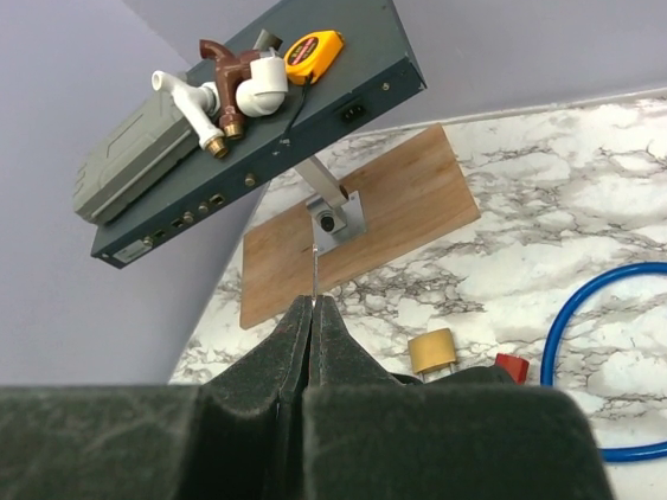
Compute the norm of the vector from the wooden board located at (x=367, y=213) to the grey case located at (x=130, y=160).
around 38.1 centimeters
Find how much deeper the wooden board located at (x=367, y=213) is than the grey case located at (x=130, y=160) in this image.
around 24.6 centimeters
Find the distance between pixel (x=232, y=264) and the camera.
around 93.9 centimeters
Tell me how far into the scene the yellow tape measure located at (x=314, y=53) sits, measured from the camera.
around 45.6 centimeters
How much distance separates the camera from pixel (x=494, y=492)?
around 2.9 centimeters
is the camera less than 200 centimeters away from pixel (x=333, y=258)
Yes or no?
yes
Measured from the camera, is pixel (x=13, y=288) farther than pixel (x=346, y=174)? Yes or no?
no
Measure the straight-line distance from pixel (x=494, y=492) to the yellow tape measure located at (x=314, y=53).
around 47.6 centimeters
